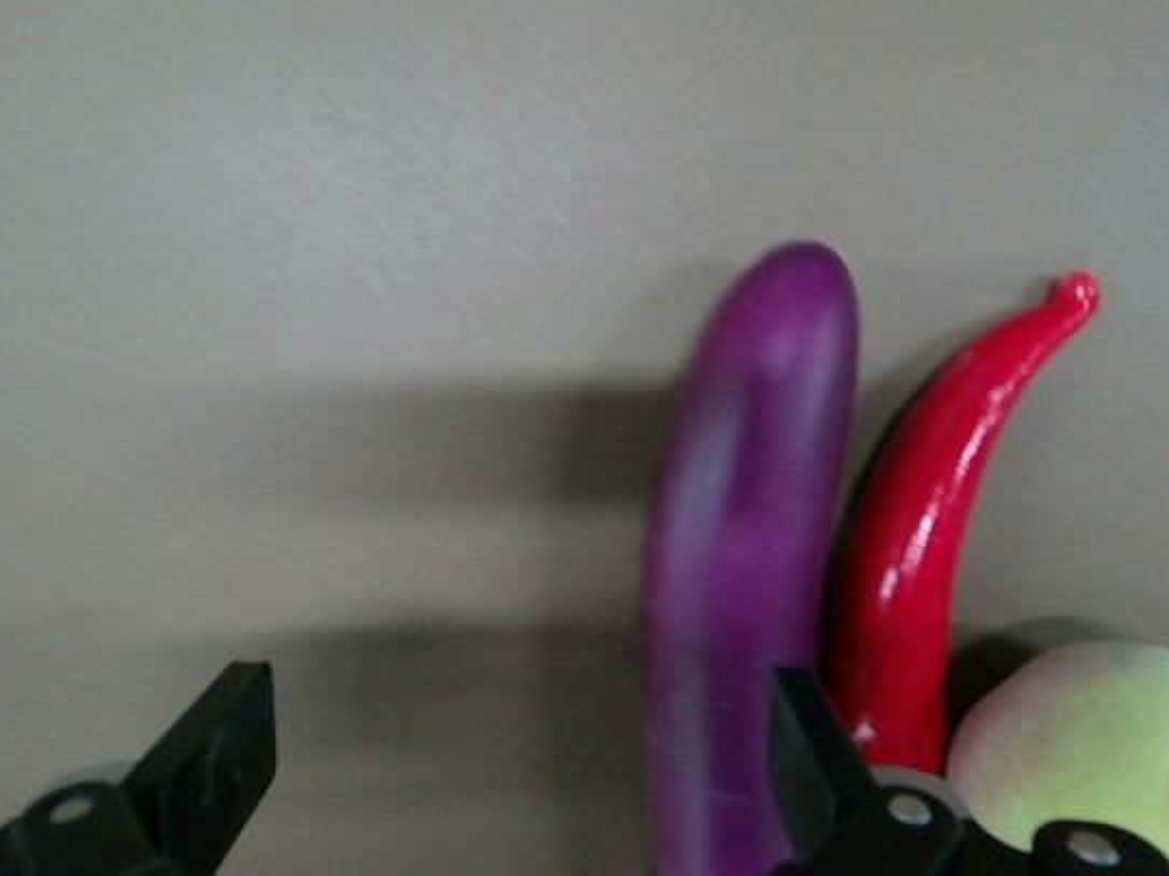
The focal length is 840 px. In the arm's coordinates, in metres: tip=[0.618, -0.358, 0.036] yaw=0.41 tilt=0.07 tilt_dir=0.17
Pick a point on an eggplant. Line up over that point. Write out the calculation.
Eggplant: at (744, 571)
Where the gripper would land: (523, 597)
Gap right in the image ≈ 0.047 m
Gap up in the image ≈ 0.017 m
Image right, in the arm's axes = (cos(yaw), sin(yaw)) = (cos(0.41), sin(0.41)) = (0.917, 0.399)
Image up, in the arm's axes = (-sin(yaw), cos(yaw)) = (-0.399, 0.917)
Move = gap right × image right + gap up × image up = 0.047 × (0.917, 0.399) + 0.017 × (-0.399, 0.917) = (0.036, 0.034) m
Goal = tip + move = (0.618, -0.358) + (0.036, 0.034) = (0.654, -0.324) m
Distance to move = √(0.036² + 0.034²) = 0.050 m
Lined up before the move (within 0.02 m)? 0.050 ≥ 0.02, so no
